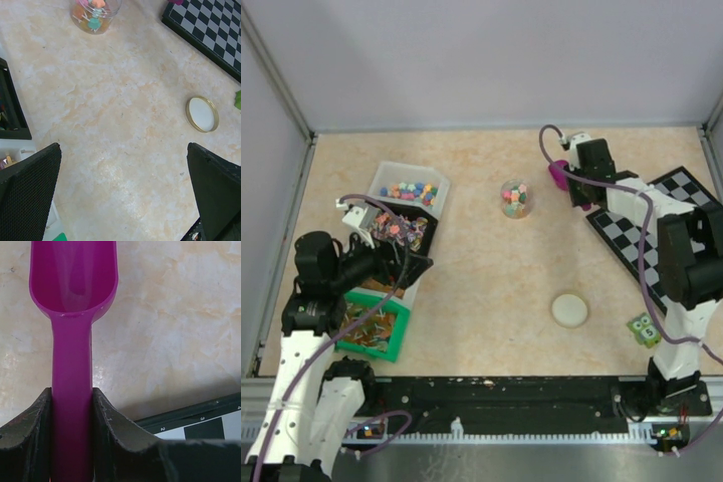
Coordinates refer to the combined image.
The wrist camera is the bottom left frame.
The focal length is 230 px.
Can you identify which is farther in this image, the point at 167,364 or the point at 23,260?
the point at 167,364

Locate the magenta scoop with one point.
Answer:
(73, 280)

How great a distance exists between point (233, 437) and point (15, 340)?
8.14 inches

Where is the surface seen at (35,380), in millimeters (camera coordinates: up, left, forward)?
(-16, 72, 185)

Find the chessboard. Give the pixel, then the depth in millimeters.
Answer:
[225, 417], 215 millimeters

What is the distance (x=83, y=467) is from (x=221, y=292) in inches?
7.62

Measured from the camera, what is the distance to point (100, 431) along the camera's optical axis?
0.299 feet

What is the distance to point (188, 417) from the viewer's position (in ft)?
0.672

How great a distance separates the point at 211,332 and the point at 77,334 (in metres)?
0.140

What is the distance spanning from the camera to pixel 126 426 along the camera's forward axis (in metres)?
0.088

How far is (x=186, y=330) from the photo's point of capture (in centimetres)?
21.8

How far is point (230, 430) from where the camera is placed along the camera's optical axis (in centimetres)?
21.8

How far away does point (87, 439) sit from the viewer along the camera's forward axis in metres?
0.114

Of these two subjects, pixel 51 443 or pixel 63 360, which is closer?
pixel 51 443

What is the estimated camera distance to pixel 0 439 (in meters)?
0.064

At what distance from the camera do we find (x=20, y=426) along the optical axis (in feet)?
0.263

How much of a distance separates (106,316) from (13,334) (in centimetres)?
7.9

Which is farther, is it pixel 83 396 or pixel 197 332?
pixel 197 332

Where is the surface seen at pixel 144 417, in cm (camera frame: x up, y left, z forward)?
(-5.2, -2.1, 21.7)
